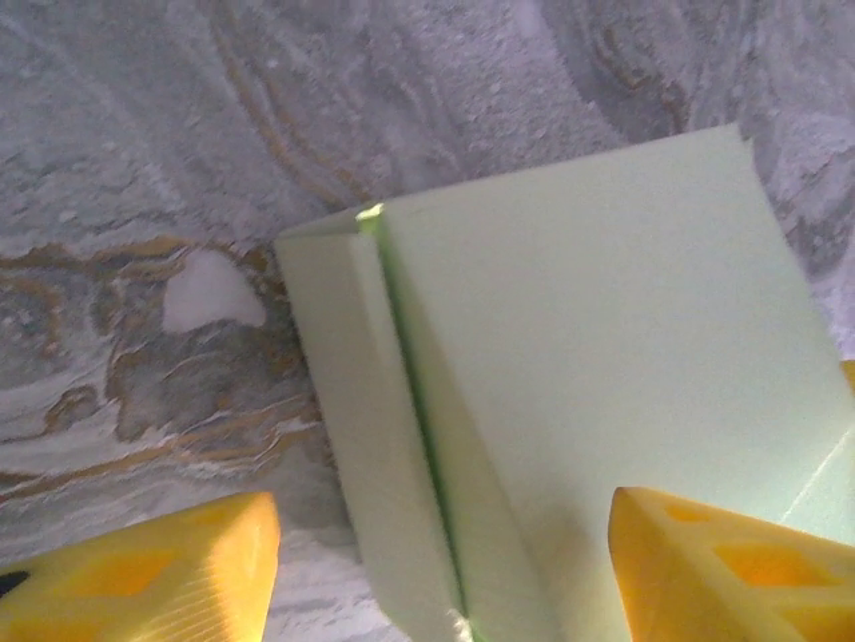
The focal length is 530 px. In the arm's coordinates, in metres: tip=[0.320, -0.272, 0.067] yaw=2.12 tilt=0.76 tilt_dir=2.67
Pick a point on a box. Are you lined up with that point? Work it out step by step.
Box: at (573, 388)
Spot straight below the gripper: (390, 490)
Offset right in the picture ≈ 0.030 m
Offset up in the picture ≈ 0.020 m
Picture right, in the arm's axes = (cos(yaw), sin(yaw)) = (cos(2.12), sin(2.12)) = (-0.522, 0.853)
Picture up, in the arm's axes = (-sin(yaw), cos(yaw)) = (-0.853, -0.522)
Move = offset right · picture right + offset up · picture up = 0.030 · (-0.522, 0.853) + 0.020 · (-0.853, -0.522) = (-0.033, 0.015) m
Goal = tip + move = (0.320, -0.272) + (-0.033, 0.015) = (0.287, -0.257) m
Distance to move = √((-0.033)² + 0.015²) = 0.036 m
Lined up (within 0.02 m)? 0.036 ≥ 0.02, so no
